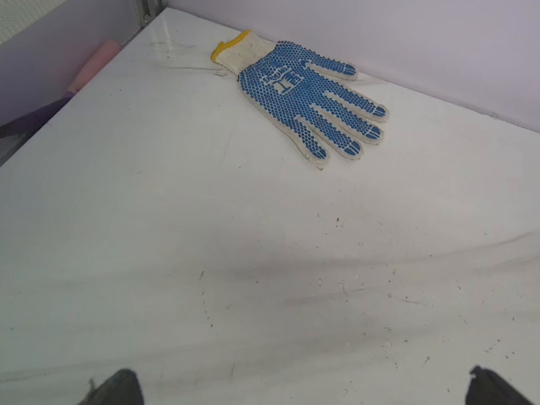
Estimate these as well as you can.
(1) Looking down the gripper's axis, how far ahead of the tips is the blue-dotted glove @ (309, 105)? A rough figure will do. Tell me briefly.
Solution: To be level with the blue-dotted glove @ (309, 105), the gripper must still advance 0.33 metres.
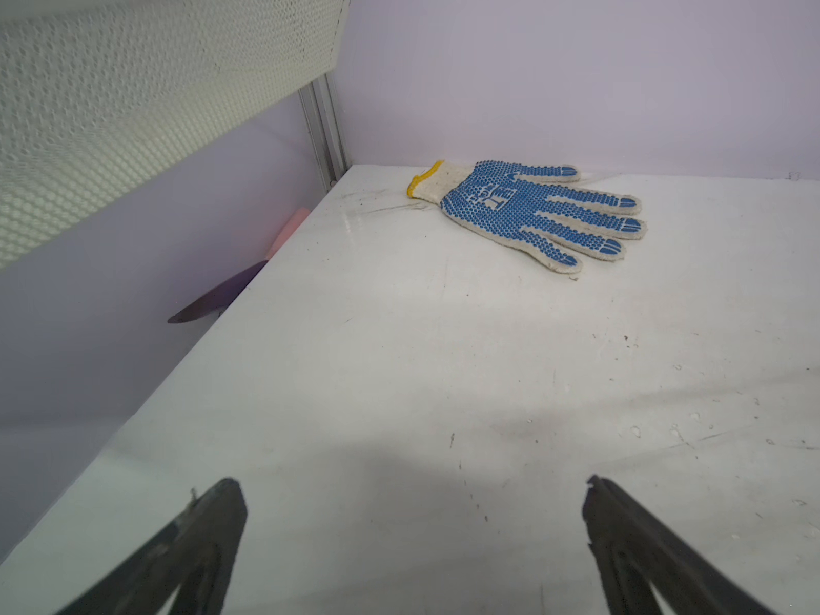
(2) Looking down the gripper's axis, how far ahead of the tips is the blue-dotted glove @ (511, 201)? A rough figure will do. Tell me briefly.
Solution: To be level with the blue-dotted glove @ (511, 201), the gripper must still advance 0.29 metres.
